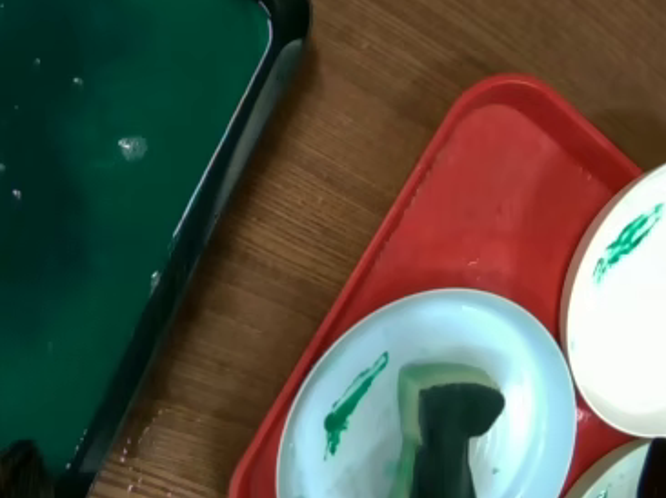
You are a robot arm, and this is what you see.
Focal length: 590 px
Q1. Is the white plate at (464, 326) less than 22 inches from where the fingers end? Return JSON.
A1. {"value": true}

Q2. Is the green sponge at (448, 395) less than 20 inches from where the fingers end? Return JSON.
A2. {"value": true}

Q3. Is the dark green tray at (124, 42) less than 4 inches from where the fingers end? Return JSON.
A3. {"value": false}

